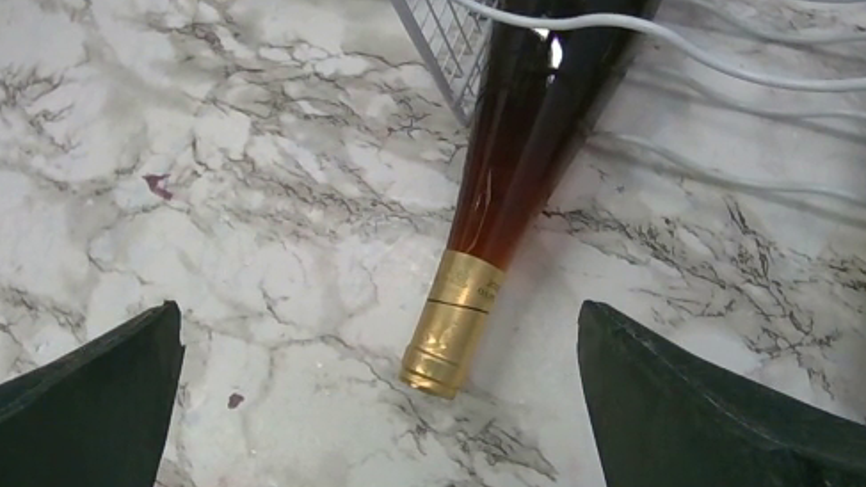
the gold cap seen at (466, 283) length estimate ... 0.062 metres
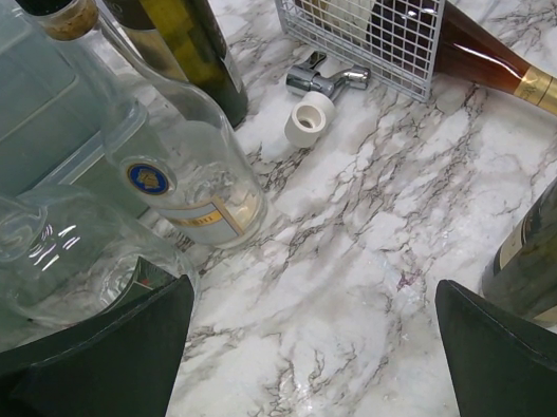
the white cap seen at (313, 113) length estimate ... 0.059 metres
